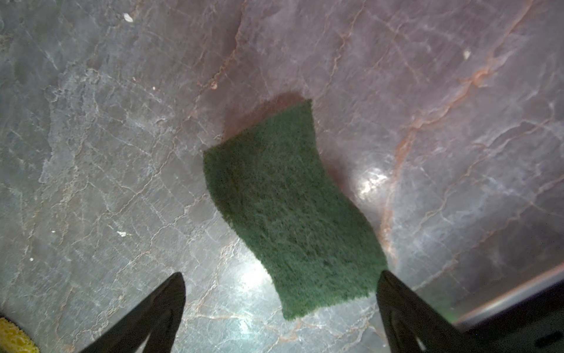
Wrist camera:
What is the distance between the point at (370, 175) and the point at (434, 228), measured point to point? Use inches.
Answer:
2.0 inches
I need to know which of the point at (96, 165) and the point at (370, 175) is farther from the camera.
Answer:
The point at (96, 165)
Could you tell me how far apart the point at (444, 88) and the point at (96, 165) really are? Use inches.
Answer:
9.1 inches
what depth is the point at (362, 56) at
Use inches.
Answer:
4.4 inches
